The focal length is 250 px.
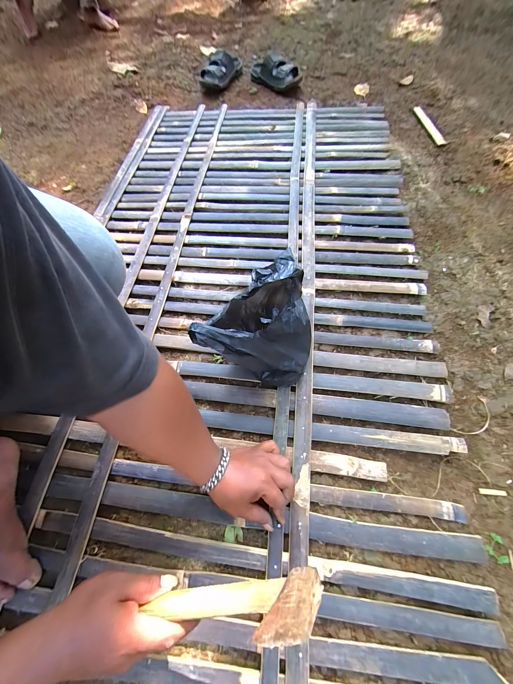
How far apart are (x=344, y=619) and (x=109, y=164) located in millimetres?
1338

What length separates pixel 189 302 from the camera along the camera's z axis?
0.59 meters

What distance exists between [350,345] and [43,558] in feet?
2.07

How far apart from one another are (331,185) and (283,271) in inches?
22.71

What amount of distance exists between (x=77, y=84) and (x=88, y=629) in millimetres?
1973

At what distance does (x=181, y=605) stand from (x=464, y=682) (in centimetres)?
36.7

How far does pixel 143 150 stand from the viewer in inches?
35.48

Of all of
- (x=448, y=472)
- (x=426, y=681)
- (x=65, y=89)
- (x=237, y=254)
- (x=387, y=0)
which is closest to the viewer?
(x=426, y=681)

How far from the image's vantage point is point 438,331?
1.712ft

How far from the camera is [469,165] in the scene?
2.538 feet

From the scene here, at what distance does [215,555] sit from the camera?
370 millimetres

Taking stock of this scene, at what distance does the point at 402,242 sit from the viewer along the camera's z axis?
2.059 feet

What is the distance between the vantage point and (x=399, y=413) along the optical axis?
0.45 meters

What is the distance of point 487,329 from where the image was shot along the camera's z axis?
1.704 ft

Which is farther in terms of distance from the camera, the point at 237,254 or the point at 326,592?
the point at 237,254

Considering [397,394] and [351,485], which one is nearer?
[351,485]

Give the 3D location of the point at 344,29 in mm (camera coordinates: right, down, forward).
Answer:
(424, -1514, 1194)

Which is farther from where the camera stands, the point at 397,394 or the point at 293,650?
the point at 397,394

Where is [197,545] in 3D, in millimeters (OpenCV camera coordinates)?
(-90, 311, 376)

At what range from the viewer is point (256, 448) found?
0.41 m

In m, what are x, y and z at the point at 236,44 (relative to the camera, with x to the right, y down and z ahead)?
(-0.113, -1.660, 1.378)

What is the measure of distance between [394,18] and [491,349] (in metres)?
2.00

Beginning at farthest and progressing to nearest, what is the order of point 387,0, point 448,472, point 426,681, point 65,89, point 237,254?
point 387,0 > point 65,89 > point 237,254 > point 448,472 > point 426,681
